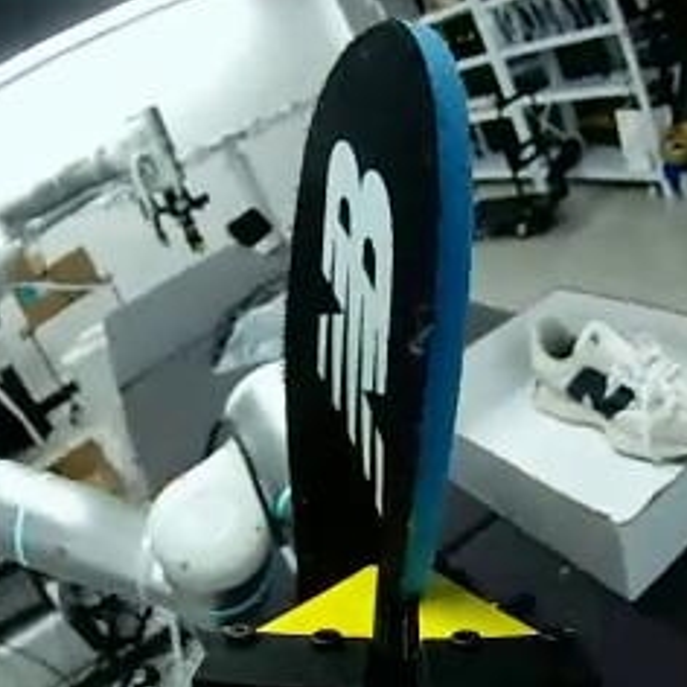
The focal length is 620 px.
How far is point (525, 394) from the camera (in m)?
0.824
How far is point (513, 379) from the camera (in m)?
0.820
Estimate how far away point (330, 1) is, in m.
4.516
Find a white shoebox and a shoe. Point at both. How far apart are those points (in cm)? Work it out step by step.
White shoebox: at (528, 487), depth ≈ 55.6 cm
Shoe: at (601, 379), depth ≈ 66.8 cm
Offset in the image plane ≈ 14.2 cm
Depth offset = 66.8 - 55.6 = 11.2 cm
Distance = √(offset in the image plane² + depth offset²) = √(14.2² + 11.2²) = 18.1 cm
